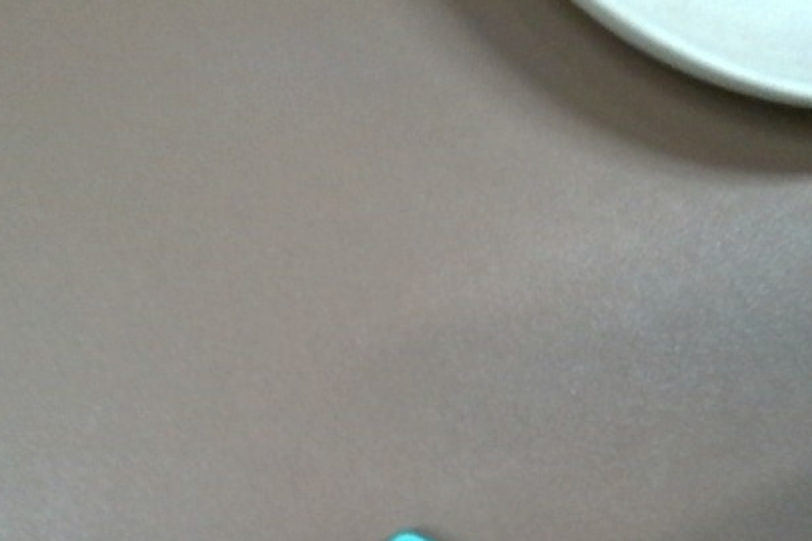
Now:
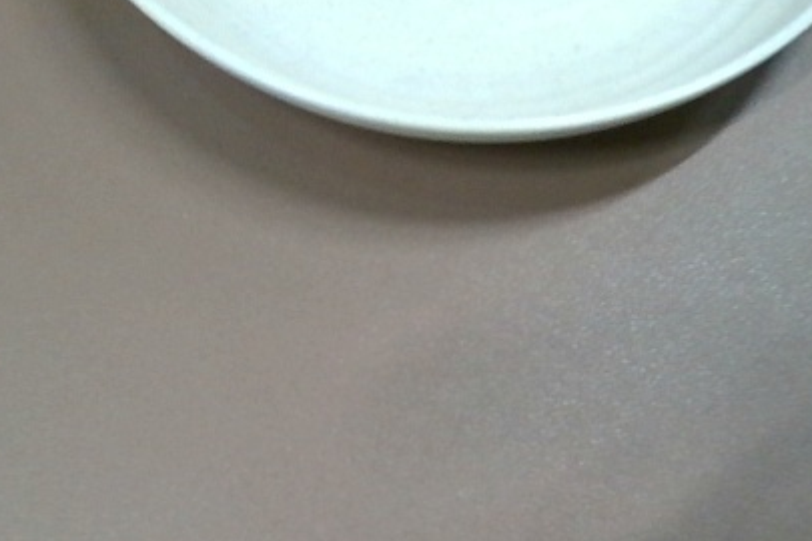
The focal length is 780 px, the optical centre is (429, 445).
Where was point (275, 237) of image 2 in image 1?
[512, 124]
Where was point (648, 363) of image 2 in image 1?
[809, 332]
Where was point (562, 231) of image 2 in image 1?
[767, 192]
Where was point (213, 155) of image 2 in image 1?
[472, 28]
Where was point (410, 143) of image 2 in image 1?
[653, 70]
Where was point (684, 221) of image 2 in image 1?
out of view
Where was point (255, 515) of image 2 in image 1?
[437, 373]
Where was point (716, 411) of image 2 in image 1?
out of view
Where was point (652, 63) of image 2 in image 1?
out of view
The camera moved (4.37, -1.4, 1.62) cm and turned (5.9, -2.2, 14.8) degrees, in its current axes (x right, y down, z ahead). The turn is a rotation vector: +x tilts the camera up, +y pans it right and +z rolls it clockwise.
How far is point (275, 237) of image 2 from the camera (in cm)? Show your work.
In image 1: (512, 124)
Lens distortion: small
Corrected for the turn = (512, 124) rotated by (-5.9, 2.2, -14.8) degrees = (467, 199)
Disparity in x = 467 − 275 = 192 px
Pixels from centre = 467 − 429 = 38 px
Depth = (focal length × move right − pixels from centre × move ahead) / disparity = (780 × 4.37 − 38 × 1.62) / 192 = (3408.6 − 61.56) / 192 = 3347.04 / 192 = 17.4 cm
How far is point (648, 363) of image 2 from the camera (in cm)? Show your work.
In image 1: (809, 332)
Lens distortion: small
Corrected for the turn = (809, 332) rotated by (-5.9, 2.2, -14.8) degrees = (808, 314)
Disparity in x = 808 − 648 = 160 px
Pixels from centre = 808 − 429 = 379 px
Depth = (focal length × move right − pixels from centre × move ahead) / disparity = (780 × 4.37 − 379 × 1.62) / 160 = (3408.6 − 613.98) / 160 = 2794.62 / 160 = 17.5 cm
